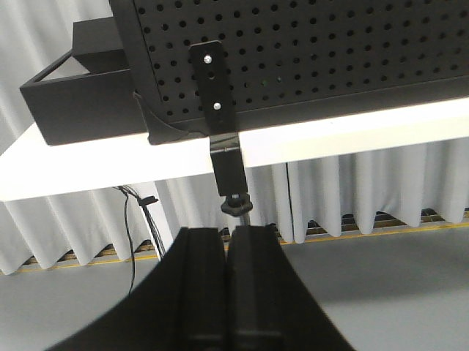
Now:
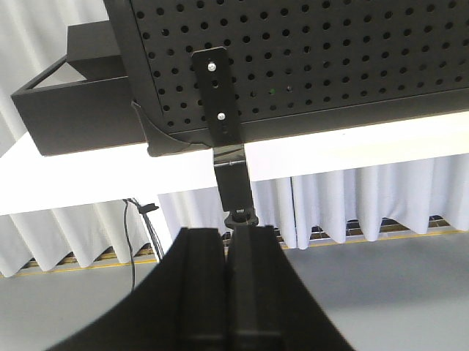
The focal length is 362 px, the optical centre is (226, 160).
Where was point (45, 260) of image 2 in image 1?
[45, 258]
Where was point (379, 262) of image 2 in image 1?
[373, 256]
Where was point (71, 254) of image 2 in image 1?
[71, 251]
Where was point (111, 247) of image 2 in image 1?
[110, 244]
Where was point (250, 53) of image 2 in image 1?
[243, 46]
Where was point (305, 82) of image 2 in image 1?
[294, 73]
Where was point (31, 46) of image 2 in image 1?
[32, 45]
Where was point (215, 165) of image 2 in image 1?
[211, 152]
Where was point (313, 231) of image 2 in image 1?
[309, 226]
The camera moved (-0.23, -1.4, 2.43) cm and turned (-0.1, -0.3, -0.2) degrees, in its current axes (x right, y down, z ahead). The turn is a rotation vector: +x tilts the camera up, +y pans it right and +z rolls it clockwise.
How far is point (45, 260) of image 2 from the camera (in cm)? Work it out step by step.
In image 1: (45, 258)
Lens distortion: small
Without the rotation = (45, 258) rotated by (0.1, 0.3, 0.2) degrees = (47, 256)
Parallax in y = 256 - 260 = -4 px, too small to triangulate
Depth ≈ 143.1 cm
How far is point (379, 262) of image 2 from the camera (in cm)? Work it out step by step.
In image 1: (373, 256)
Lens distortion: small
Without the rotation = (373, 256) rotated by (0.1, 0.3, 0.2) degrees = (375, 256)
Parallax in y = 256 - 262 = -6 px, too small to triangulate
Depth ≈ 125.6 cm
